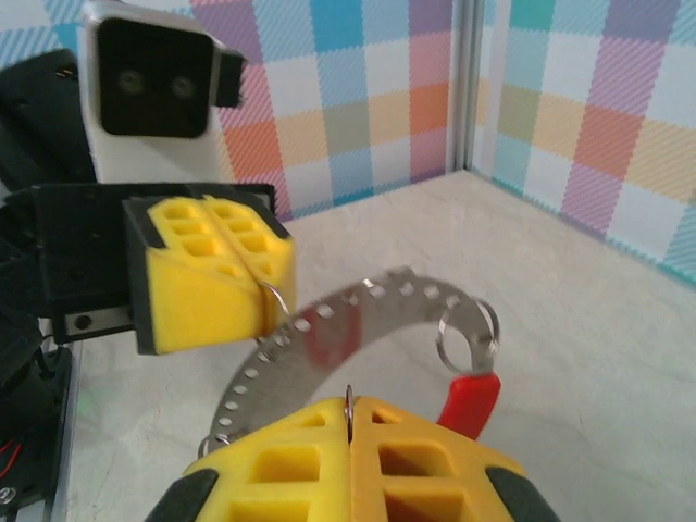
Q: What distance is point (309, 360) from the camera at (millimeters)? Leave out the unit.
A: 125
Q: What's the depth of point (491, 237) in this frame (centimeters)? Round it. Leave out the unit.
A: 65
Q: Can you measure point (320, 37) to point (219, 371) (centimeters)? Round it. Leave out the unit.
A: 53
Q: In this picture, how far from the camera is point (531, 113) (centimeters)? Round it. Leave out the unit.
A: 71
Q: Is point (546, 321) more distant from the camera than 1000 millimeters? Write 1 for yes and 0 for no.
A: 0
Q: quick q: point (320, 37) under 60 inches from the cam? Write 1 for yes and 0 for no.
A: 1
